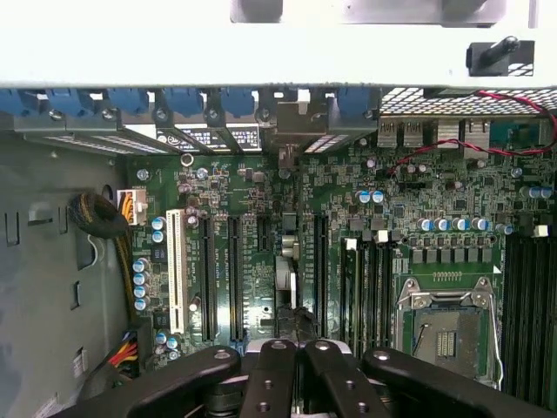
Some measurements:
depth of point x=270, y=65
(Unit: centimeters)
9.3 centimeters
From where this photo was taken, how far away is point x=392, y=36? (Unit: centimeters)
9.3 centimeters
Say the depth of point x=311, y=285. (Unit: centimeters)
24.9 centimeters
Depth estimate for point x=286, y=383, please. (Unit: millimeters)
85 millimeters
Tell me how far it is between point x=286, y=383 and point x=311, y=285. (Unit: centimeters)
16.6 centimeters
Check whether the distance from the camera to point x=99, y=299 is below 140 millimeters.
no
